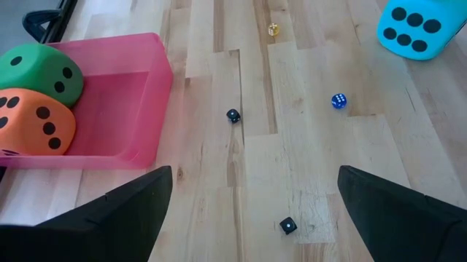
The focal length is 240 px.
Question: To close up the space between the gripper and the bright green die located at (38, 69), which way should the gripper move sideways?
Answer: left

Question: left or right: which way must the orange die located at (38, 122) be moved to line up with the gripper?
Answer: right

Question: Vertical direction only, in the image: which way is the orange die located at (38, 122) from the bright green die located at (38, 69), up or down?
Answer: down

